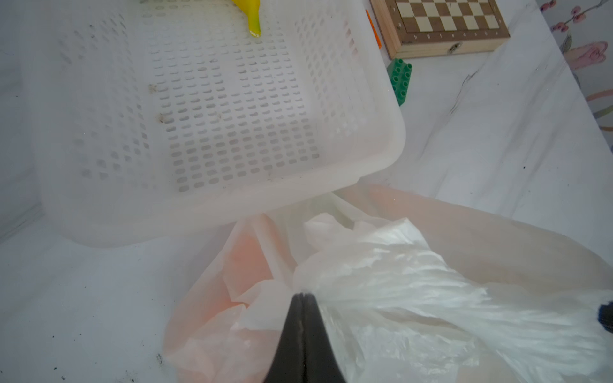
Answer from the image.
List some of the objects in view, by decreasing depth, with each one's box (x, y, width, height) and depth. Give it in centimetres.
green toy brick: [387, 58, 25, 47]; 31.8 cm
white plastic basket: [23, 0, 382, 247]; 24.3 cm

